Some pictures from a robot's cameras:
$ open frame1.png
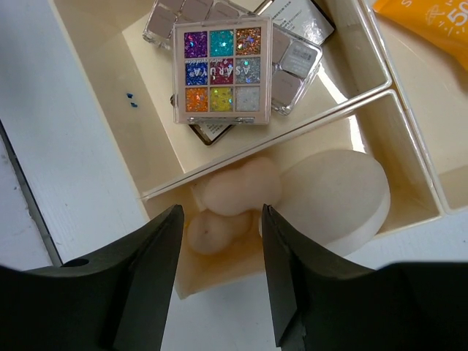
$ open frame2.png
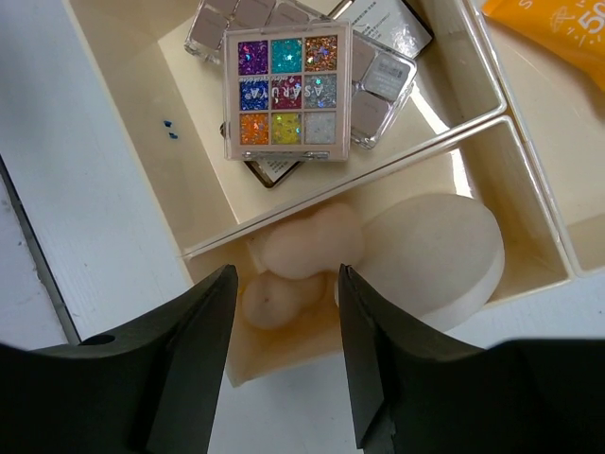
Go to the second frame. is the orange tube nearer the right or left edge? right
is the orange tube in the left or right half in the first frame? right
